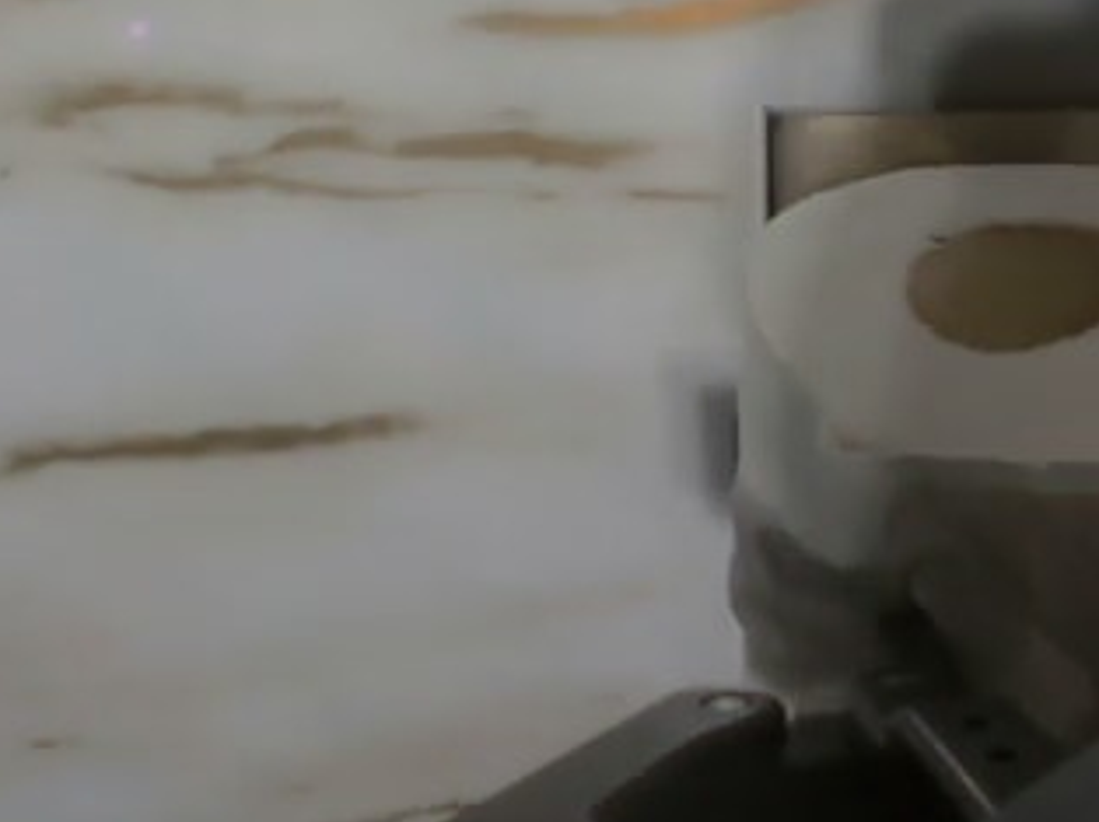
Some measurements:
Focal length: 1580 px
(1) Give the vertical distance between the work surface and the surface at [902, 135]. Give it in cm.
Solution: ~0.0 cm
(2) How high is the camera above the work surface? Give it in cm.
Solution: ~30.8 cm
